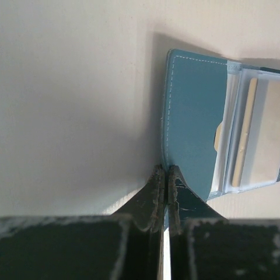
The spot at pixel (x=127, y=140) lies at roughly 0.135 metres from the camera.
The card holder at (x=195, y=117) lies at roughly 0.148 metres from the camera.
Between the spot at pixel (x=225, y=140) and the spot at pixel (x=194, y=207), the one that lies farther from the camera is the spot at pixel (x=225, y=140).
